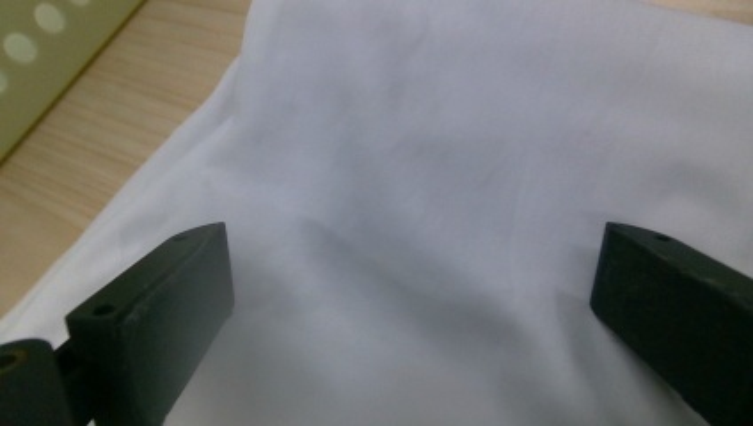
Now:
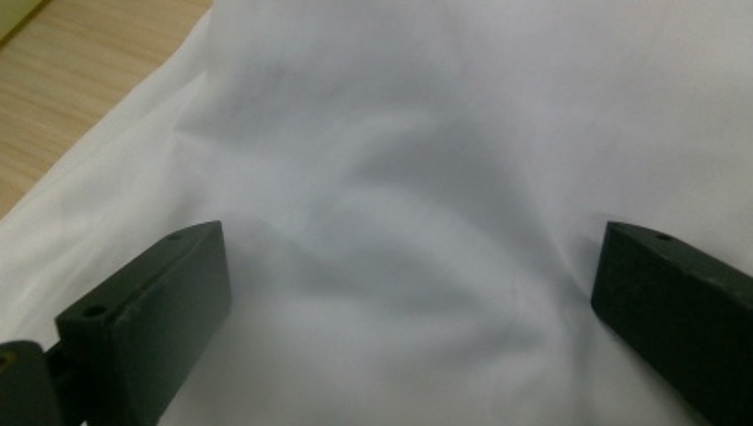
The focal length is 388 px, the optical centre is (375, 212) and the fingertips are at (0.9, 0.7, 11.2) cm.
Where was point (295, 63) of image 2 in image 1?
[306, 99]
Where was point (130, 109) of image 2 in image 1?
[170, 151]
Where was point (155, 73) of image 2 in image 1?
[190, 118]
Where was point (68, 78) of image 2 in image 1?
[114, 126]
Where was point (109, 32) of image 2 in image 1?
[148, 83]
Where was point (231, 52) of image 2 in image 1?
[252, 95]
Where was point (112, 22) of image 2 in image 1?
[151, 72]
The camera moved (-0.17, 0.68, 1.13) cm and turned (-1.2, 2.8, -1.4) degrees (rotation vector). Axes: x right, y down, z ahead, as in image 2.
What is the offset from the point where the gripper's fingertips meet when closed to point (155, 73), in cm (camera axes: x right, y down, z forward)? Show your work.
In image 1: (190, 118)
Lens distortion: small
Corrected for the turn = (190, 118) rotated by (1.2, -2.8, 1.4) degrees = (168, 102)
Parallax in y = 102 − 73 = 29 px
Pixels from centre = 102 − 212 = -110 px
Depth = (focal length × move down − pixels from centre × move ahead) ÷ parallax = (388 × 0.68 − (-110) × 1.13) ÷ 29 = (263.84 − (-124.3)) ÷ 29 = 388.14 ÷ 29 = 13.4 cm
Right of the camera = (x − centre x) × depth ÷ focal length = (155 − 375) × 13.4 ÷ 388 = -7.6 cm
Down from the camera = (y − centre y) × depth ÷ focal length = (73 − 212) × 13.4 ÷ 388 = -4.8 cm
From the fingertips = (right, down, depth) − fingertips = (-7.6, -4.8, 13.4) − (0.9, 0.7, 11.2) = (-8.5, -5.5, 2.2) cm
Is that point where the fingertips would close? no
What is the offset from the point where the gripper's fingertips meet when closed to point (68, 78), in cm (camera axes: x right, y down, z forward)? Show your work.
In image 1: (114, 126)
Lens distortion: small
Corrected for the turn = (114, 126) rotated by (1.2, -2.8, 1.4) degrees = (86, 107)
Parallax in y = 107 − 78 = 29 px
Pixels from centre = 107 − 212 = -105 px
Depth = (focal length × move down − pixels from centre × move ahead) ÷ parallax = (388 × 0.68 − (-105) × 1.13) ÷ 29 = (263.84 − (-118.65)) ÷ 29 = 382.49 ÷ 29 = 13.2 cm
Right of the camera ≈ -10.6 cm
Down from the camera ≈ -4.6 cm
From the fingertips = (right, down, depth) − fingertips = (-10.6, -4.6, 13.2) − (0.9, 0.7, 11.2) = (-11.5, -5.3, 2.0) cm
Is that point where the fingertips would close? no
